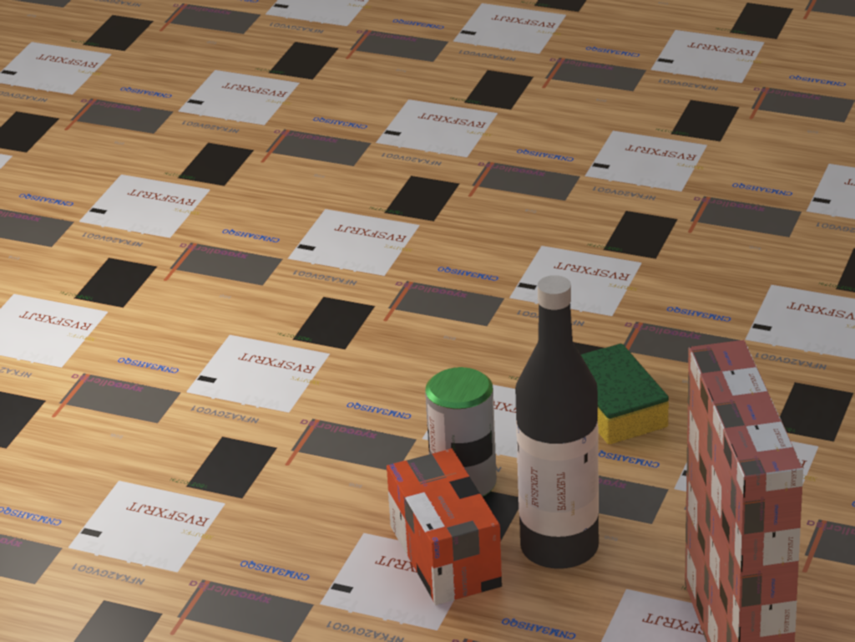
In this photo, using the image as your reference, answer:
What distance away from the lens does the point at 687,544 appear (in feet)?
7.646

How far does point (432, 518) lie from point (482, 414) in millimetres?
136

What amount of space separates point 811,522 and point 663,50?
95.6cm

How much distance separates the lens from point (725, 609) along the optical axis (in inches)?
86.43

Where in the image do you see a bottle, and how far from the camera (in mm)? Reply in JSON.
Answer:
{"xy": [557, 440], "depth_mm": 2307}

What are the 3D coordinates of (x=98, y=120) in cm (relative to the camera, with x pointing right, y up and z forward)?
(-41.1, 25.0, 313.7)

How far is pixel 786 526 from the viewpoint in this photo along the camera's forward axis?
6.878ft

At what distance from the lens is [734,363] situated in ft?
7.181

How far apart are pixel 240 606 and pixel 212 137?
0.877m

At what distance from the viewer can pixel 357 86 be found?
3.179m

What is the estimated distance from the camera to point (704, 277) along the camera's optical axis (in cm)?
278.9

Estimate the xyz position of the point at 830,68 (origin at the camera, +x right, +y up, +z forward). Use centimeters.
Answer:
(50.7, 31.8, 316.2)

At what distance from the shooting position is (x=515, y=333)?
8.918 ft

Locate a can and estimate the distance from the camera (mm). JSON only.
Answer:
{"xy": [463, 421], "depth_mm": 2424}

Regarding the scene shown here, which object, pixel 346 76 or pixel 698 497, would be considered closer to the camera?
pixel 698 497

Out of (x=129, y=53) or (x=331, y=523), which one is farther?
(x=129, y=53)

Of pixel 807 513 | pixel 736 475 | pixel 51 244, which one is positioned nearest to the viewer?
pixel 736 475

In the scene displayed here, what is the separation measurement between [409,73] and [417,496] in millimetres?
956

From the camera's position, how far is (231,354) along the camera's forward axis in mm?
2709
